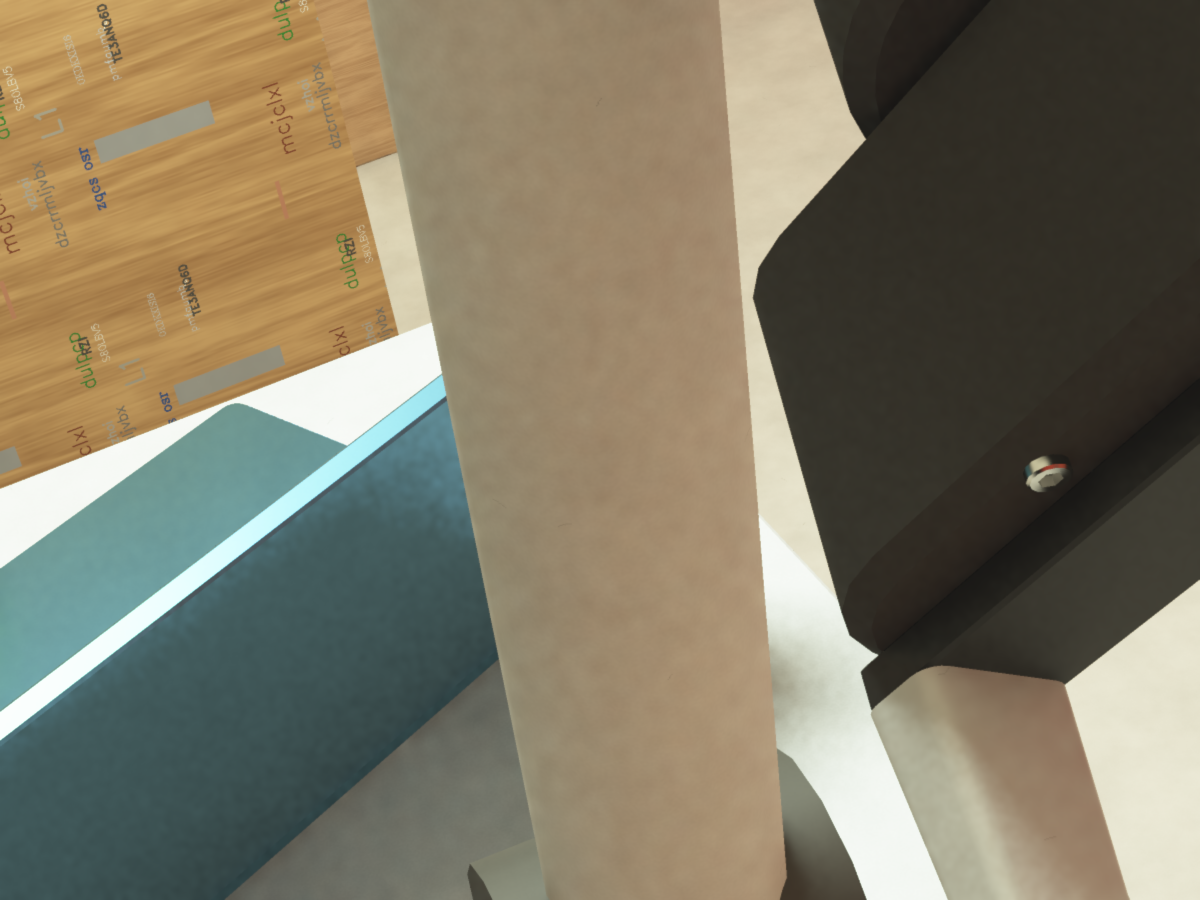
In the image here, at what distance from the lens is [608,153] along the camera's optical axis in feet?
1.22

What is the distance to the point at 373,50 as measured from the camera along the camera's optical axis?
2.73 m

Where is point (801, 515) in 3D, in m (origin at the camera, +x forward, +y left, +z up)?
(2.135, -0.177, -0.058)

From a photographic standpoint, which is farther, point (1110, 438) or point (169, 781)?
point (169, 781)

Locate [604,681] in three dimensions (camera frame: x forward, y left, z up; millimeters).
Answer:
(460, -1, -44)

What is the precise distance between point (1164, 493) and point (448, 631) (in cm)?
58.4

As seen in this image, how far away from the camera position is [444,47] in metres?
0.36

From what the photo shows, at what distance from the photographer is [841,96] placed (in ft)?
8.99

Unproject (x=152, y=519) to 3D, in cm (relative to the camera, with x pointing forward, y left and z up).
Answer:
(96.2, 17.7, -2.8)

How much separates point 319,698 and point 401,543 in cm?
6.2

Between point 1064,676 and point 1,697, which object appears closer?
point 1064,676

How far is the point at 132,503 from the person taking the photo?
973mm

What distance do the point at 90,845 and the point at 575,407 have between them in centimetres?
33.2

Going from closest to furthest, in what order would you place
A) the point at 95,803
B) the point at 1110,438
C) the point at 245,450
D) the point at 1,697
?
1. the point at 1110,438
2. the point at 95,803
3. the point at 1,697
4. the point at 245,450

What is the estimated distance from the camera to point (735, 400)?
0.43 m

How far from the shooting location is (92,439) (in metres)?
1.42

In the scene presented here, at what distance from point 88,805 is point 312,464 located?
0.32 metres

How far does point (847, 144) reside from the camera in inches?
104.31

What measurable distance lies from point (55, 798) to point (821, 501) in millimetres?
419

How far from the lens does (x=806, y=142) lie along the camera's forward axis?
105.03 inches

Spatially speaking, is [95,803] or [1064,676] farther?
[95,803]

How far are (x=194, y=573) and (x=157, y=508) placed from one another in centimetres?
33.2

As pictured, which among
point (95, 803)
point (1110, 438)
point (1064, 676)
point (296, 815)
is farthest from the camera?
point (296, 815)
